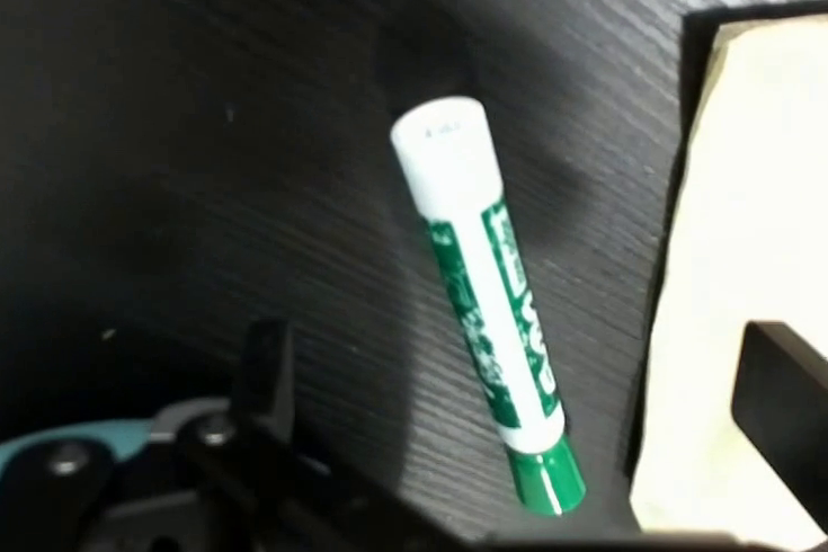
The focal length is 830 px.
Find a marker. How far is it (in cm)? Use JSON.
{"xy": [442, 140], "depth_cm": 14.9}
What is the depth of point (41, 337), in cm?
18.8
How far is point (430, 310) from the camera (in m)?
0.195
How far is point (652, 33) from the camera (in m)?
0.162
